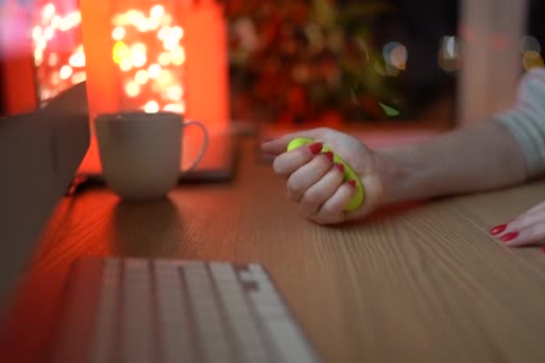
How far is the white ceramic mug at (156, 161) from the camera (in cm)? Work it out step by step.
Edge pixels: (97, 141), (208, 141)
True size ≈ 15.2 cm
Apparent size = 208 - 97 = 111 px
Focal length ≈ 540 px
Depth = focal length × true size / apparent size = 540 × 15.2 / 111 = 73.9 cm
